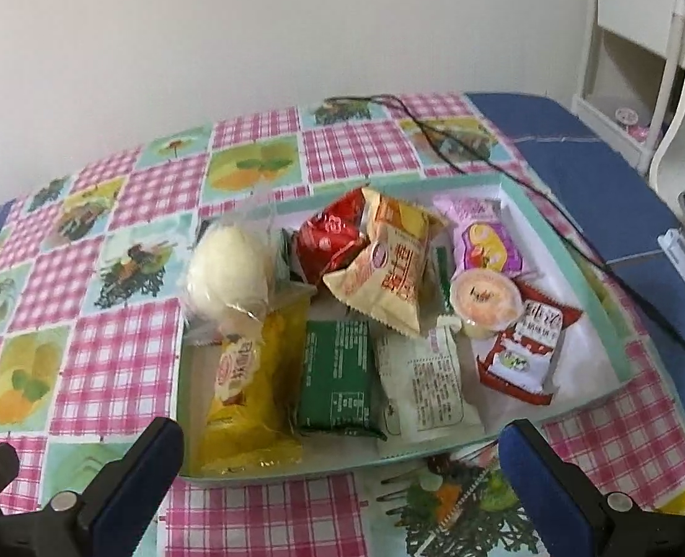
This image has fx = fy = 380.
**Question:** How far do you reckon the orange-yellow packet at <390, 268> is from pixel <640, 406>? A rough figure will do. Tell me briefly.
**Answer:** That's roughly 21 cm.

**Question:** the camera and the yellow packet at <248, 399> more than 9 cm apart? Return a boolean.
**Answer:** true

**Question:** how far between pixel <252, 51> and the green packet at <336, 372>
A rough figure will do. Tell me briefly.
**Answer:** That's roughly 48 cm.

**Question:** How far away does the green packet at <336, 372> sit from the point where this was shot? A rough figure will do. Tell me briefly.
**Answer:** Somewhere near 22 cm.

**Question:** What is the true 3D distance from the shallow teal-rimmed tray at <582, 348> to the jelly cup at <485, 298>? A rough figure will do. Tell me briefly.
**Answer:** It comes to 9 cm.

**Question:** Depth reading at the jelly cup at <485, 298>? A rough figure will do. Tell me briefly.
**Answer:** Maybe 23 cm.

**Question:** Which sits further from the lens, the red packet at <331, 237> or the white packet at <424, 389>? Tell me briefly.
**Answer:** Probably the red packet.

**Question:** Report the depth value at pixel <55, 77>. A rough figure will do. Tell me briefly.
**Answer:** It's 42 cm away.

